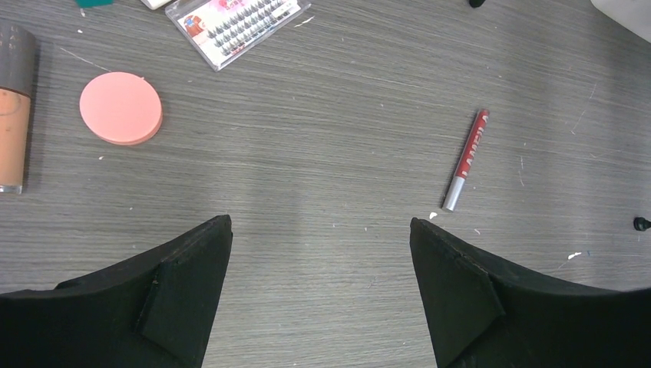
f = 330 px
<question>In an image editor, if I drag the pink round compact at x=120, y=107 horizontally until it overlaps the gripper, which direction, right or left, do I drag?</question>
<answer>right</answer>
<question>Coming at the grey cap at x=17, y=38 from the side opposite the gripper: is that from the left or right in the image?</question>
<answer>left</answer>
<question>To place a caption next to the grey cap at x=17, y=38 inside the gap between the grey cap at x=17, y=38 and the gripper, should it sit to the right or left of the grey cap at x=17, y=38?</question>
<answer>right</answer>
